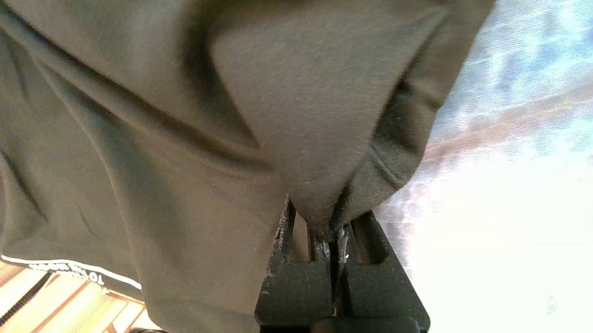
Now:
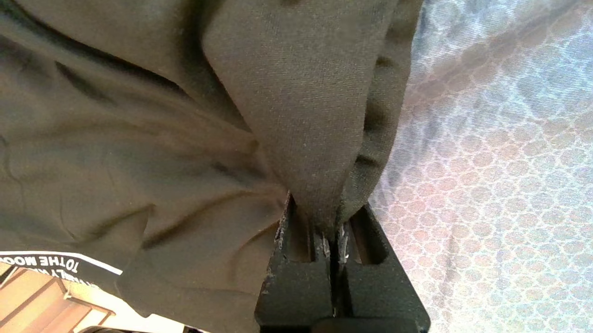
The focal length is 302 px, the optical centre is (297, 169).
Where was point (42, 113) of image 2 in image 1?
[99, 138]
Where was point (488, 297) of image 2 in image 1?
out of view
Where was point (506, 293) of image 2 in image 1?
out of view
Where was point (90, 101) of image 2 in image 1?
[149, 126]
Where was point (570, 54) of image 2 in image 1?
out of view
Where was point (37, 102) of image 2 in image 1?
[94, 127]
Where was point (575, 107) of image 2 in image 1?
out of view
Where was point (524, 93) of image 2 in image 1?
out of view
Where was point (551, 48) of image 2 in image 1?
out of view
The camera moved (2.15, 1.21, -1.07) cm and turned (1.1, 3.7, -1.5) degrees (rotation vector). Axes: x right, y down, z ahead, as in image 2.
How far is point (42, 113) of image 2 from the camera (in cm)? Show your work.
Same point in image 1: (99, 138)
Lens distortion: small
Without the rotation = (99, 138) rotated by (-1.1, -3.7, 1.5) degrees = (71, 137)
Parallax in x = 71 - 42 = 29 px
Pixels from centre = 71 - 297 = -226 px
Depth = (focal length * move right - pixels from centre * move ahead) / parallax = (302 * 2.15 - (-226) * (-1.07)) / 29 = (649.3 - 241.82) / 29 = 407.48 / 29 = 14.1 cm
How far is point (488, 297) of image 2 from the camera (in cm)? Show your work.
Same point in image 1: out of view, so can't triangulate
Estimated depth ≈ 12.8 cm
